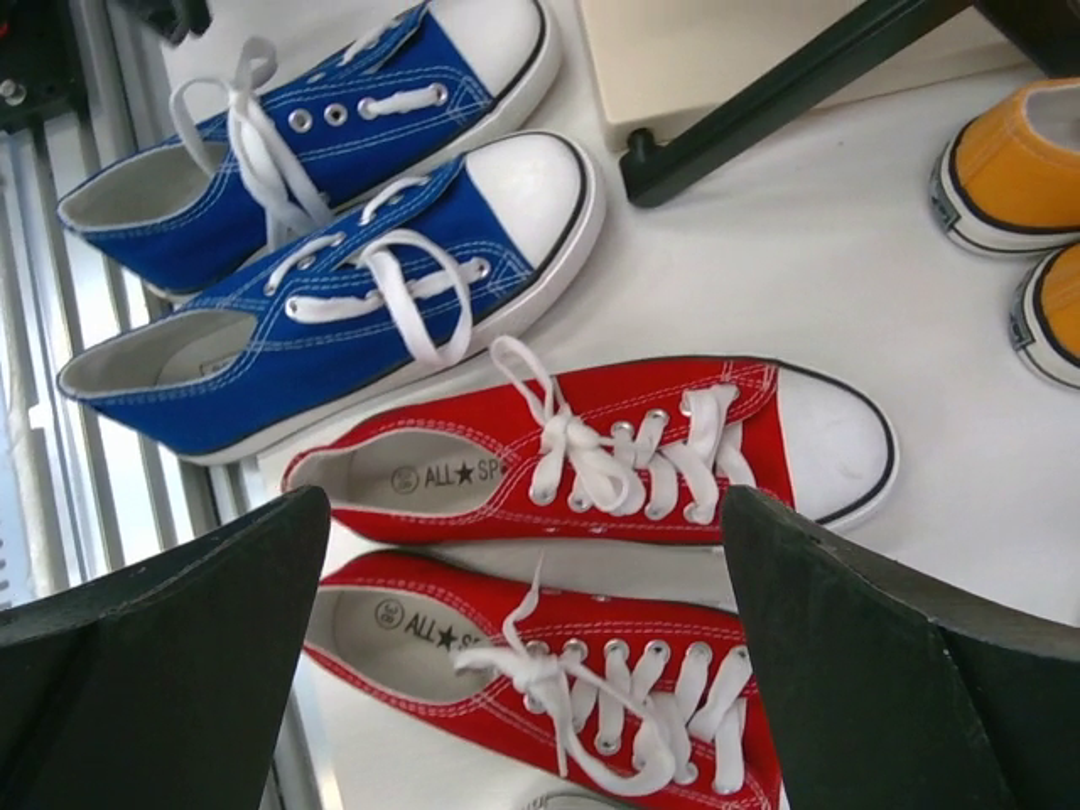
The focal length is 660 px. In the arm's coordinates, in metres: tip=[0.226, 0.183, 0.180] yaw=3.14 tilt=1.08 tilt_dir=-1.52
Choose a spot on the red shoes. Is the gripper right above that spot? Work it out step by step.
Red shoes: at (559, 456)
Spot straight below the gripper: (551, 520)
Offset right in the picture ≈ 0.003 m
Offset up in the picture ≈ 0.023 m
Picture right, in the arm's axes = (cos(yaw), sin(yaw)) = (cos(3.14), sin(3.14)) = (-1.000, 0.002)
Picture up, in the arm's axes = (-sin(yaw), cos(yaw)) = (-0.002, -1.000)
Move = offset right × picture right + offset up × picture up = 0.003 × (-1.000, 0.002) + 0.023 × (-0.002, -1.000) = (-0.003, -0.023) m
New position = tip + move = (0.226, 0.183) + (-0.003, -0.023) = (0.223, 0.160) m
Distance to move = √((-0.003)² + (-0.023)²) = 0.023 m
Lined up (within 0.02 m)? 0.023 ≥ 0.02, so no
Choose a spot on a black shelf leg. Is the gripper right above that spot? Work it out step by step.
Black shelf leg: at (761, 86)
Spot straight below the gripper: (551, 520)
Offset right in the picture ≈ 0.088 m
Offset up in the picture ≈ 0.175 m
Picture right, in the arm's axes = (cos(yaw), sin(yaw)) = (cos(3.14), sin(3.14)) = (-1.000, 0.002)
Picture up, in the arm's axes = (-sin(yaw), cos(yaw)) = (-0.002, -1.000)
Move = offset right × picture right + offset up × picture up = 0.088 × (-1.000, 0.002) + 0.175 × (-0.002, -1.000) = (-0.088, -0.175) m
New position = tip + move = (0.226, 0.183) + (-0.088, -0.175) = (0.138, 0.008) m
Distance to move = √((-0.088)² + (-0.175)²) = 0.196 m
Lined up (within 0.02 m)? 0.196 ≥ 0.02, so no
